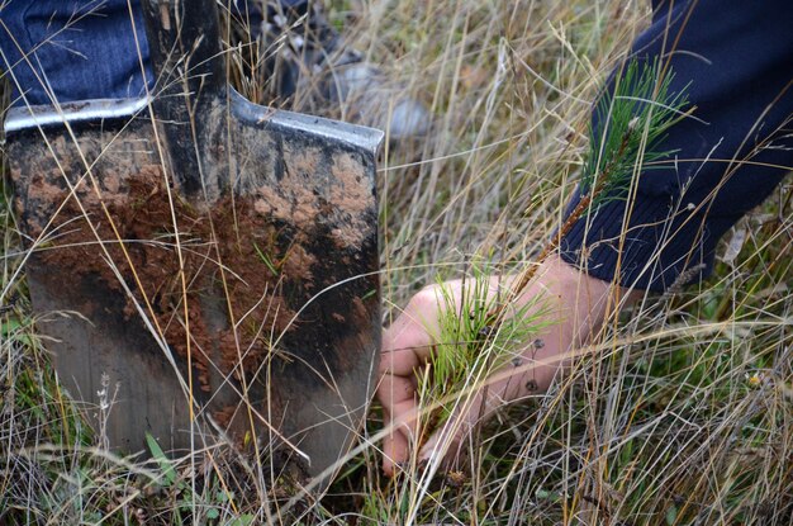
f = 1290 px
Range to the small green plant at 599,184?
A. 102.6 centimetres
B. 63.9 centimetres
B
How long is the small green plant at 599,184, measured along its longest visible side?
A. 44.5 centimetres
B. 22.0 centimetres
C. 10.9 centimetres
B
